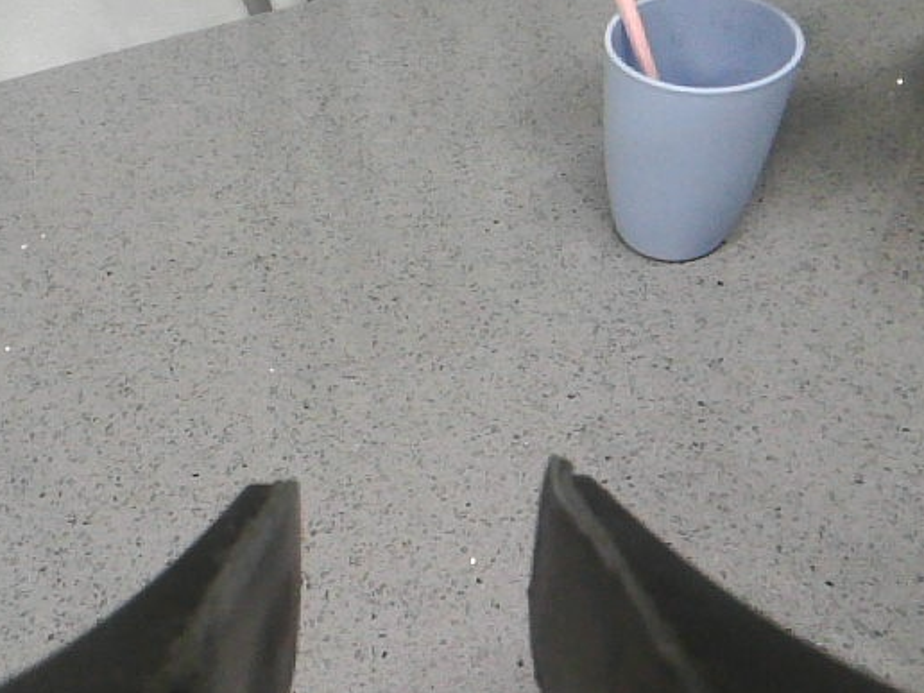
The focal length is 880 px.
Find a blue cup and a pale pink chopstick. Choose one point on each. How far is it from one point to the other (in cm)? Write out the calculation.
Blue cup: at (688, 136), depth ≈ 35.5 cm
Pale pink chopstick: at (636, 40), depth ≈ 37.7 cm
Gap across the image ≈ 4.9 cm
Depth gap = 37.7 − 35.5 = 2.2 cm
Straight-line distance = √(gap across the image² + depth gap²) = √(4.9² + 2.2²) = 5.4 cm
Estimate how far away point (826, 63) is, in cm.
51.9
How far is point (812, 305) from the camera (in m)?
0.400
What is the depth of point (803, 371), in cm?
37.7
